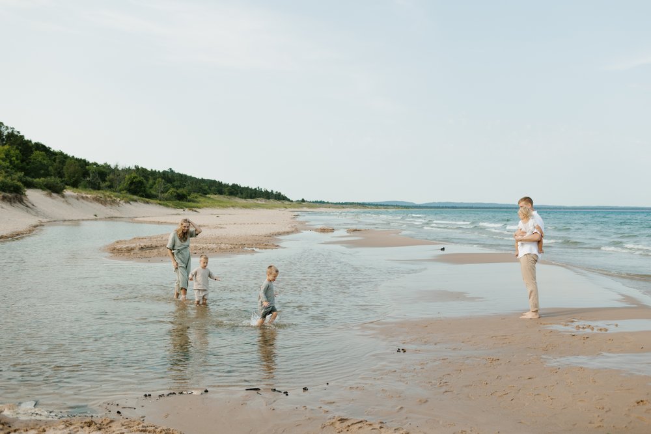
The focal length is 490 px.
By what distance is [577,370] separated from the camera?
19.8ft

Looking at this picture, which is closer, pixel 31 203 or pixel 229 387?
pixel 229 387

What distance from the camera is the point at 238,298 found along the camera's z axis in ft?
37.6

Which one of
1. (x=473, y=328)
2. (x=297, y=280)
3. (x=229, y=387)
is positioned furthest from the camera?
(x=297, y=280)

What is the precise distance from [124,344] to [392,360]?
13.0 ft

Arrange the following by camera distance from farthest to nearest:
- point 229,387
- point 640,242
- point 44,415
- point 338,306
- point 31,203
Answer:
point 31,203
point 640,242
point 338,306
point 229,387
point 44,415

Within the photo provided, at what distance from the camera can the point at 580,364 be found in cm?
630

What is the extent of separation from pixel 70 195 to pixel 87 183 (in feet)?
71.8

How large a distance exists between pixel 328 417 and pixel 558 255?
2215cm

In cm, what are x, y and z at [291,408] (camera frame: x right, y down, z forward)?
(-34, 193, 494)

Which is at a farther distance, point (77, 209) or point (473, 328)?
point (77, 209)

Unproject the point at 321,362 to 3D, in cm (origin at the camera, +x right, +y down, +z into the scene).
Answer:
(-5, 196, 660)

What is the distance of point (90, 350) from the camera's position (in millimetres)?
6945

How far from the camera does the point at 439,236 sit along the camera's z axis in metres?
37.6

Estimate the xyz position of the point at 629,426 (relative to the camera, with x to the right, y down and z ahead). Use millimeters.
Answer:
(2774, 1911, 4473)

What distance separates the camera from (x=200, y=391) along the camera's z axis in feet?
17.6

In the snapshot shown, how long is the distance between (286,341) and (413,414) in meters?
3.26

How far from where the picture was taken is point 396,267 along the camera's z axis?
17781 mm

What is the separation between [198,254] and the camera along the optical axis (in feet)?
68.0

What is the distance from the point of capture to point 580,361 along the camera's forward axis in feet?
21.1

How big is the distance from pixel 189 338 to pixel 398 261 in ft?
42.6

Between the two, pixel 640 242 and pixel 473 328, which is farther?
pixel 640 242

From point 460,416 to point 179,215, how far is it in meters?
69.1
